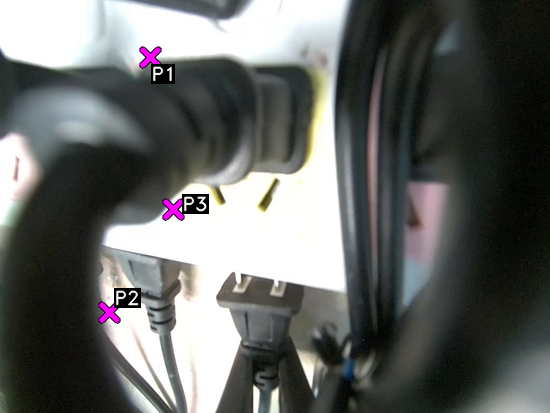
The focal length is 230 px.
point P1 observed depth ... 2.2 inches
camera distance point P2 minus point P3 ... 2.2 inches
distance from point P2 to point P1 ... 4.9 inches
